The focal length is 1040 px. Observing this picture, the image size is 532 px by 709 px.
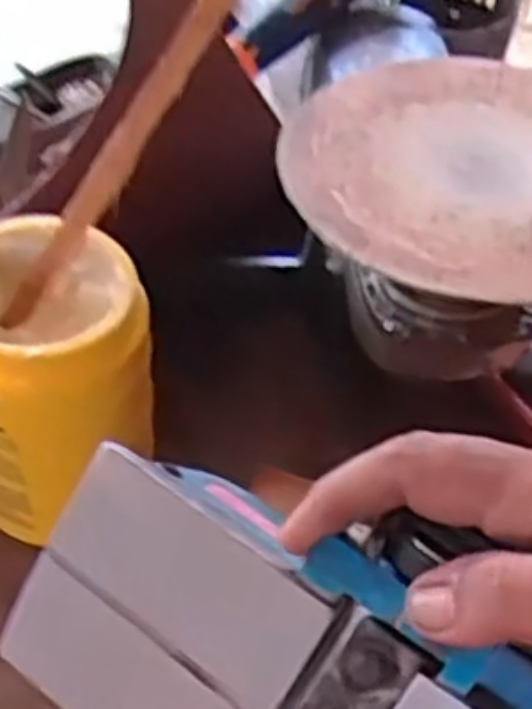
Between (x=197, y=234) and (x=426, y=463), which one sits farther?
(x=197, y=234)

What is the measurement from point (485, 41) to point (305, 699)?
1.820 feet

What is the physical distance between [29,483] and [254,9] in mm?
531

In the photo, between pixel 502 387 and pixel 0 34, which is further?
pixel 0 34

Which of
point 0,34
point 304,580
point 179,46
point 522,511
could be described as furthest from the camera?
point 0,34

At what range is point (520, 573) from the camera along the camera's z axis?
0.976 feet

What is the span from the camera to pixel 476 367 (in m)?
0.535

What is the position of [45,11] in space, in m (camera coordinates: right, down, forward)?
(-0.169, -0.257, 0.820)

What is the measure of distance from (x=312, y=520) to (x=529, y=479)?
69 mm

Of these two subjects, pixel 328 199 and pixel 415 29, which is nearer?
pixel 328 199

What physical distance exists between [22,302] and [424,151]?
7.83 inches

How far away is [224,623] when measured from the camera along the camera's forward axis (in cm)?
35.2

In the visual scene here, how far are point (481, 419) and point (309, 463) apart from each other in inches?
3.85

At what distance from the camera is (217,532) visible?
13.94 inches

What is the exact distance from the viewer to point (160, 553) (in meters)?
0.363

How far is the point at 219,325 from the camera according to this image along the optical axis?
593 millimetres

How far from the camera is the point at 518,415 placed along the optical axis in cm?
58.2

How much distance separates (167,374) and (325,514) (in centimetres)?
26.7

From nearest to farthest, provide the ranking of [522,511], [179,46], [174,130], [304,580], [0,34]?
[522,511] < [304,580] < [179,46] < [174,130] < [0,34]

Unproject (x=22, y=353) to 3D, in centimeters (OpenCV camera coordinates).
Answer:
(-9.9, 0.0, 42.2)

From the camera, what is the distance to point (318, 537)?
1.113 feet

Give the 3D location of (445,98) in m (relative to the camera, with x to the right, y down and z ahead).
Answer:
(0.087, -0.123, 0.541)

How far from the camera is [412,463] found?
32.3 cm
